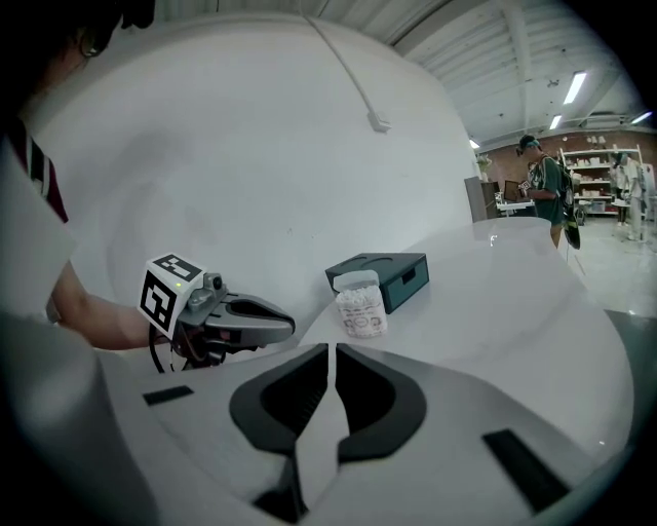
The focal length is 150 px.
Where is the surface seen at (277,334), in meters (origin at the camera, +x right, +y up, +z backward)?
(-0.059, -0.076, -0.155)

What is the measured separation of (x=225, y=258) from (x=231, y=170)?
0.781 feet

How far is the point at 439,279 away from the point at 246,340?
0.388 metres

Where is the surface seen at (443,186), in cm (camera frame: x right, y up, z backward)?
(72.5, 50.6, -80.9)

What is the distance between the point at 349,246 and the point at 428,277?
0.863 ft

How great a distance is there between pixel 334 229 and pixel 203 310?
40.4cm

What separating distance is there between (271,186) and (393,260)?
1.232 feet

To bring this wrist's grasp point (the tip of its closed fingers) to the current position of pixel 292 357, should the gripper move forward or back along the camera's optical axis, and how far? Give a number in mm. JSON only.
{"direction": "back", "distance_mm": 25}

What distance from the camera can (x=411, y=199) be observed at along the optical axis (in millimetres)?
647

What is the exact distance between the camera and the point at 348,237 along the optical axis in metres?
0.504

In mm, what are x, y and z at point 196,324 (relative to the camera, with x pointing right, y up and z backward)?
(-134, -59, -119)

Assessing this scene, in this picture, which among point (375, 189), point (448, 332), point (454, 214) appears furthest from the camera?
point (454, 214)

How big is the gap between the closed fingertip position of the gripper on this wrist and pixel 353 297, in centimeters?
13.0

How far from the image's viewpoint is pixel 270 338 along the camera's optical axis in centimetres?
15.1

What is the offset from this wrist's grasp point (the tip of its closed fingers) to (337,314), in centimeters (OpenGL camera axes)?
(1.9, -6.1, -23.6)

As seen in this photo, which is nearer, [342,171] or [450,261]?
[450,261]

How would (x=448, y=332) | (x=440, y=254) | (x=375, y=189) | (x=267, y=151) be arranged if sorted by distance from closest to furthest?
(x=448, y=332) → (x=267, y=151) → (x=440, y=254) → (x=375, y=189)

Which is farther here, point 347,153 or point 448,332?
point 347,153

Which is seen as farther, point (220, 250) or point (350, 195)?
point (350, 195)

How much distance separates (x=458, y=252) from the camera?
0.420 meters

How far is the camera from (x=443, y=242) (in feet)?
1.830

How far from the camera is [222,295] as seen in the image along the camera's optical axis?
18.7cm

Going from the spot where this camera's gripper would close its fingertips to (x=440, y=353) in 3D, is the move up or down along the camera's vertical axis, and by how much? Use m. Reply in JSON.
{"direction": "down", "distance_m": 0.062}

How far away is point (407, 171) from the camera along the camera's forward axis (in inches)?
24.84

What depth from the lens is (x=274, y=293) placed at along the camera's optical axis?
0.408 metres

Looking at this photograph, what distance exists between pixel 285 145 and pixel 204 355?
53.2 cm

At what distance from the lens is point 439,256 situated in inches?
17.45
